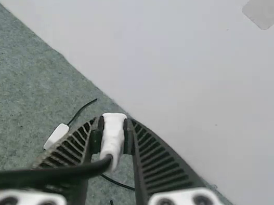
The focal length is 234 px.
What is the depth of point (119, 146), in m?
0.114
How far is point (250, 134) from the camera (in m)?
0.478
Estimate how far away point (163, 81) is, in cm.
51.6
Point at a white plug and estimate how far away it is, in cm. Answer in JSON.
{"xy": [112, 135], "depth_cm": 11.7}
